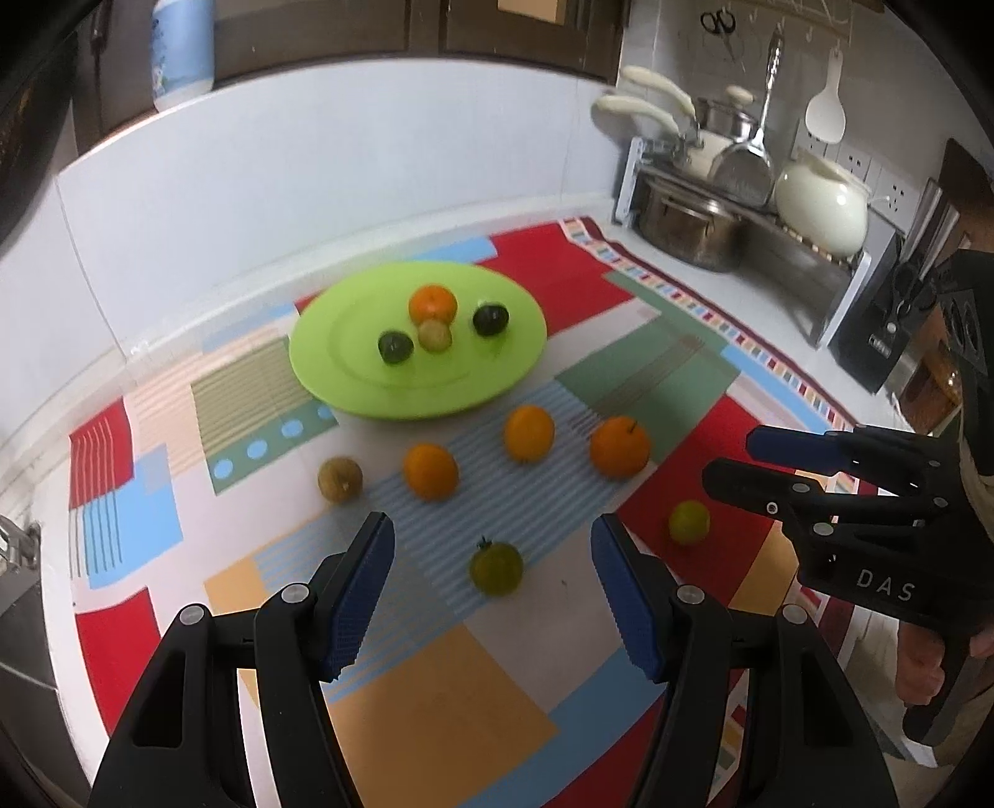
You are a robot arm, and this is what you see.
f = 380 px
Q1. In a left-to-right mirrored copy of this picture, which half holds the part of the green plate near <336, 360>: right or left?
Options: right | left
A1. right

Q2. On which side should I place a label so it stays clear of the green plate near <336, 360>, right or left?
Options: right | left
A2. right

